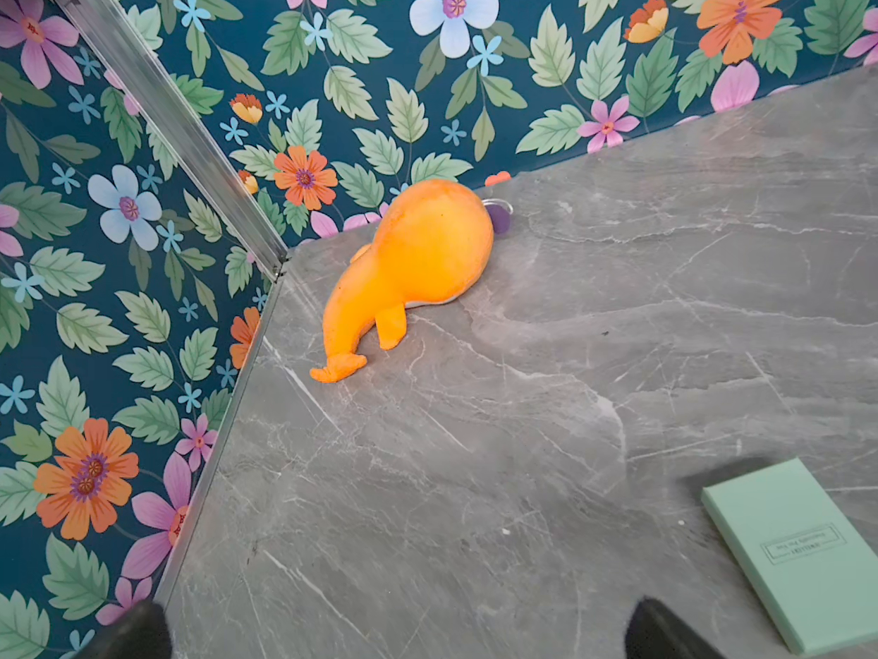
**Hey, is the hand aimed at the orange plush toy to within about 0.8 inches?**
No

